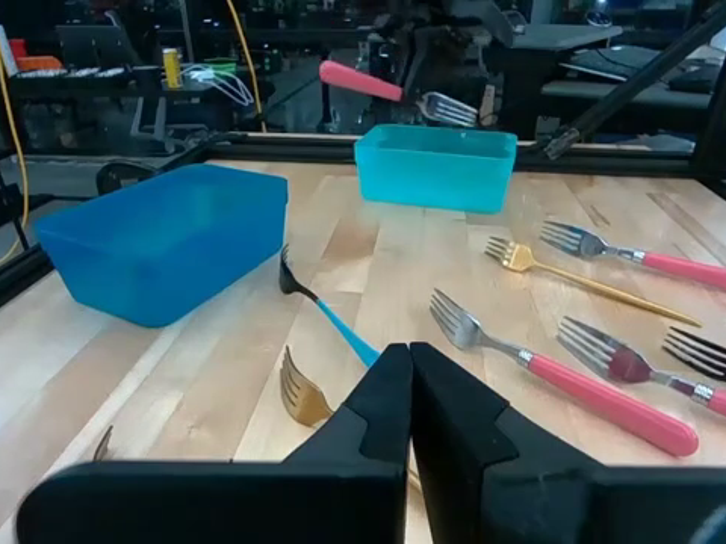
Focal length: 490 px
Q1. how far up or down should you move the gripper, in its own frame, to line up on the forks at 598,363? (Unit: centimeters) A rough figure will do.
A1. 11 cm down

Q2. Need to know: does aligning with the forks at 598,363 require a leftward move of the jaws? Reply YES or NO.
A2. NO

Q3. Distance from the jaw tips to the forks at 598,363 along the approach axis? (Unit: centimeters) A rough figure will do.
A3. Roughly 19 cm

